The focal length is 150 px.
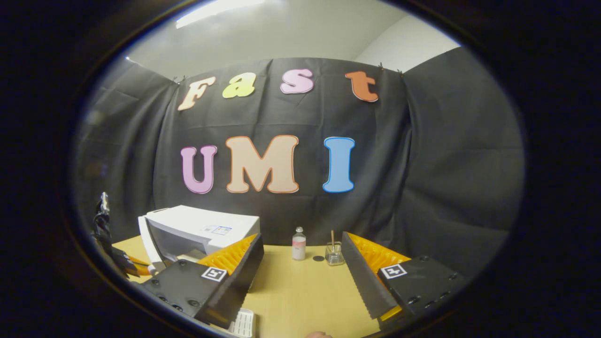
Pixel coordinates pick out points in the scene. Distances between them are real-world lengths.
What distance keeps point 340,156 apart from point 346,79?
1.924 ft

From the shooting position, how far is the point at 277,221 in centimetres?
74.9

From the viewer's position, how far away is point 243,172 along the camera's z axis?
0.740m

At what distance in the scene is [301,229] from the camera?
0.636 m

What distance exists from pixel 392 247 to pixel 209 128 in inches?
55.74

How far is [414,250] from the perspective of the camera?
564 mm

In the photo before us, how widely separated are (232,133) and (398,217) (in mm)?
1119

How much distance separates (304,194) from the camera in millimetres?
754

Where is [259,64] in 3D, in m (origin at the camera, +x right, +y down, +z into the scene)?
(-0.293, -0.860, 0.758)

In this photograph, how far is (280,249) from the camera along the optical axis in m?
0.705

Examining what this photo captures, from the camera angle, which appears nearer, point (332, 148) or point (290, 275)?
point (290, 275)

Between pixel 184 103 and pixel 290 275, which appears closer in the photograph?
pixel 290 275

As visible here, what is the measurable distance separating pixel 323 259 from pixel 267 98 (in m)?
1.017

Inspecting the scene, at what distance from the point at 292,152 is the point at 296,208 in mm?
326

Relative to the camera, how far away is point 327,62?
75.7 cm

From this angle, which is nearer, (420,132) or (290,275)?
(290,275)

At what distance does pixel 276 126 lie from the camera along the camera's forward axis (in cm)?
74.5

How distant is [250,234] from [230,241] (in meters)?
0.122

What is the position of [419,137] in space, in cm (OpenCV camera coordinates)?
(69.4, -23.6, 65.6)

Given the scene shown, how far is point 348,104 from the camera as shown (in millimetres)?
744

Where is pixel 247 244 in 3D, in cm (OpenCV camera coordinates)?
(-5.0, 7.6, 11.9)
